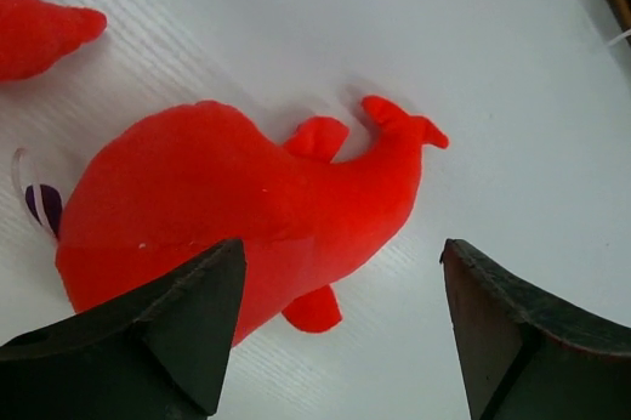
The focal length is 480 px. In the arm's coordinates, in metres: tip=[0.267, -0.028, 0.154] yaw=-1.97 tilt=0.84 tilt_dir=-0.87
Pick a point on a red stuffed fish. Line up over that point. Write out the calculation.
Red stuffed fish: pixel (193, 179)
Spot straight below the gripper: (281, 212)
Gap right in the picture ≈ -0.035 m
Gap up in the picture ≈ 0.017 m
Picture right, in the arm's axes = (cos(yaw), sin(yaw)) = (cos(-1.97), sin(-1.97)) = (-0.389, -0.921)
Picture up, in the arm's axes = (-sin(yaw), cos(yaw)) = (0.921, -0.389)
Move = gap right * picture right + gap up * picture up = -0.035 * (-0.389, -0.921) + 0.017 * (0.921, -0.389) = (0.029, 0.026) m
New position = tip + move = (0.267, -0.028) + (0.029, 0.026) = (0.296, -0.002) m
Distance to move = sqrt(0.029^2 + 0.026^2) = 0.039 m
Already lined up (within 0.02 m)? 0.039 >= 0.02, so no
